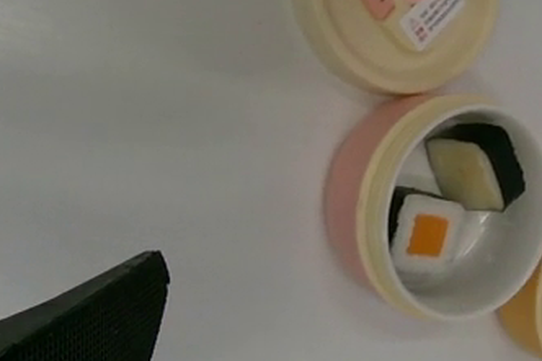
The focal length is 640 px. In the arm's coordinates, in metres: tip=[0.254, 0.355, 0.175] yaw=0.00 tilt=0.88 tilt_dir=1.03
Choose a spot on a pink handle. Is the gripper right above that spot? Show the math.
Pink handle: pixel (377, 2)
Where the gripper would land: (161, 176)
Offset right in the image ~ 0.102 m
Offset up in the image ~ 0.081 m
Image right, in the arm's axes = (cos(yaw), sin(yaw)) = (cos(0.00), sin(0.00)) = (1.000, 0.000)
Image up, in the arm's axes = (-sin(yaw), cos(yaw)) = (0.000, 1.000)
Move = offset right * image right + offset up * image up = 0.102 * (1.000, 0.000) + 0.081 * (0.000, 1.000) = (0.102, 0.081) m
Goal = tip + move = (0.254, 0.355) + (0.102, 0.081) = (0.356, 0.436) m
Length of the move = sqrt(0.102**2 + 0.081**2) = 0.130 m
Lined up (within 0.02 m)? 0.130 >= 0.02, so no
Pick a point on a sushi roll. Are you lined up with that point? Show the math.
Sushi roll: pixel (475, 165)
Where the gripper would land: (161, 176)
Offset right in the image ~ 0.140 m
Offset up in the image ~ 0.002 m
Image right, in the arm's axes = (cos(yaw), sin(yaw)) = (cos(0.00), sin(0.00)) = (1.000, 0.000)
Image up, in the arm's axes = (-sin(yaw), cos(yaw)) = (0.000, 1.000)
Move = offset right * image right + offset up * image up = 0.140 * (1.000, 0.000) + 0.002 * (0.000, 1.000) = (0.140, 0.002) m
Goal = tip + move = (0.254, 0.355) + (0.140, 0.002) = (0.394, 0.357) m
Length of the move = sqrt(0.140**2 + 0.002**2) = 0.140 m
Lined up (within 0.02 m)? 0.140 >= 0.02, so no
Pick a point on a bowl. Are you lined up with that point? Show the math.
Bowl: pixel (497, 263)
Where the gripper would land: (161, 176)
Offset right in the image ~ 0.168 m
Offset up in the image ~ -0.055 m
Image right, in the arm's axes = (cos(yaw), sin(yaw)) = (cos(0.00), sin(0.00)) = (1.000, 0.000)
Image up, in the arm's axes = (-sin(yaw), cos(yaw)) = (0.000, 1.000)
Move = offset right * image right + offset up * image up = 0.168 * (1.000, 0.000) + (-0.055) * (0.000, 1.000) = (0.168, -0.055) m
Goal = tip + move = (0.254, 0.355) + (0.168, -0.055) = (0.422, 0.300) m
Length of the move = sqrt(0.168**2 + (-0.055)**2) = 0.177 m
Lined up (within 0.02 m)? 0.177 >= 0.02, so no
